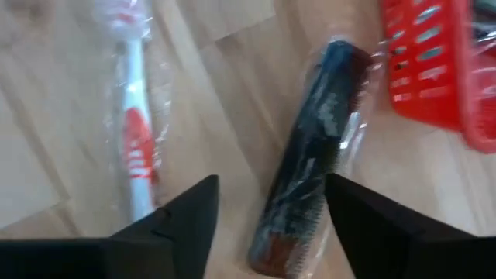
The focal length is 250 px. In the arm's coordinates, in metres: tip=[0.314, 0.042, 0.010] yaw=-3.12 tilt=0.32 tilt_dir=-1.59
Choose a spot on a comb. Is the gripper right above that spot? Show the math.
Comb: at (290, 219)
Going straight down, the gripper lands at: (274, 176)
Error right in the picture ≈ 0.008 m
Error up in the picture ≈ -0.019 m
Picture right, in the arm's axes = (cos(yaw), sin(yaw)) = (cos(-3.12), sin(-3.12)) = (-1.000, -0.022)
Picture up, in the arm's axes = (-sin(yaw), cos(yaw)) = (0.022, -1.000)
Move = error right × picture right + error up × picture up = 0.008 × (-1.000, -0.022) + (-0.019) × (0.022, -1.000) = (-0.008, 0.019) m
New position = tip + move = (0.314, 0.042) + (-0.008, 0.019) = (0.306, 0.061) m
Distance to move = √((-0.008)² + 0.019²) = 0.021 m
Lined up (within 0.02 m)? 0.021 ≥ 0.02, so no
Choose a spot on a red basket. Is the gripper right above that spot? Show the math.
Red basket: at (442, 76)
Going straight down, the gripper lands at: (274, 176)
Error right in the picture ≈ 0.058 m
Error up in the picture ≈ 0.043 m
Picture right, in the arm's axes = (cos(yaw), sin(yaw)) = (cos(-3.12), sin(-3.12)) = (-1.000, -0.022)
Picture up, in the arm's axes = (-sin(yaw), cos(yaw)) = (0.022, -1.000)
Move = error right × picture right + error up × picture up = 0.058 × (-1.000, -0.022) + 0.043 × (0.022, -1.000) = (-0.057, -0.044) m
New position = tip + move = (0.314, 0.042) + (-0.057, -0.044) = (0.257, -0.002) m
Distance to move = √((-0.057)² + (-0.044)²) = 0.072 m
Lined up (within 0.02 m)? 0.072 ≥ 0.02, so no
